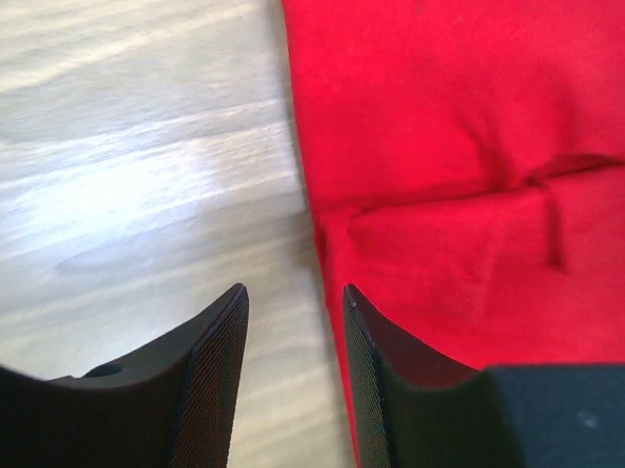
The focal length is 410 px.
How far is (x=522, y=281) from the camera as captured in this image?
224 mm

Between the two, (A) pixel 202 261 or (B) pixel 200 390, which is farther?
(A) pixel 202 261

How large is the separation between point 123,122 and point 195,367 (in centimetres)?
14.3

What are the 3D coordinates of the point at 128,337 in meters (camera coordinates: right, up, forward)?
(-0.090, -0.050, 0.197)

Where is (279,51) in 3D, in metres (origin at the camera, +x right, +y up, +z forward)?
(-0.015, 0.084, 0.190)

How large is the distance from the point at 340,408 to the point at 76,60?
0.696 feet

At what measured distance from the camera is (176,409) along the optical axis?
0.067 metres

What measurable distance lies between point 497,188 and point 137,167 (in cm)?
18.0

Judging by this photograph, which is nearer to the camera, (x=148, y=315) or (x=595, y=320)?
(x=148, y=315)

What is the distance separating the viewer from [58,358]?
0.634 feet

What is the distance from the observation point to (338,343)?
0.697 feet

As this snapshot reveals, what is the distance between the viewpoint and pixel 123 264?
0.192m

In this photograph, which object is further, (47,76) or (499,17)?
(499,17)

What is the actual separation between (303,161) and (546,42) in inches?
5.45

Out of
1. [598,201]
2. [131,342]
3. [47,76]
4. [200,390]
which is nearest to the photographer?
[200,390]

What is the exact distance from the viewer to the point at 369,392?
0.255ft

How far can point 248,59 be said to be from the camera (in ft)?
0.616

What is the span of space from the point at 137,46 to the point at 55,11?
34 mm

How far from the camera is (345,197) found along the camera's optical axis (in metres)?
0.203

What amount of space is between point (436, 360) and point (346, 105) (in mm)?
144

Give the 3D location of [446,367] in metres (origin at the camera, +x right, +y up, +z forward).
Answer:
(0.025, -0.025, 0.075)

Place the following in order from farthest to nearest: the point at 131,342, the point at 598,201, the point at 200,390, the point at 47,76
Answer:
1. the point at 598,201
2. the point at 131,342
3. the point at 47,76
4. the point at 200,390

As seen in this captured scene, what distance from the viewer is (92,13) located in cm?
17.5
